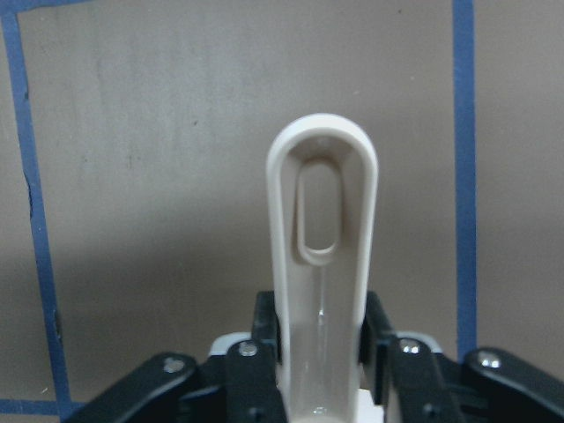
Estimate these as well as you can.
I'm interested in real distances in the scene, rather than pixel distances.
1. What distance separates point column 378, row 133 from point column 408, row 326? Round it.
0.10 meters
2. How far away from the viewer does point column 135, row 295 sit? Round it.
0.24 meters
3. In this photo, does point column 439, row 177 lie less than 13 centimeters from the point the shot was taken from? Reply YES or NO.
NO
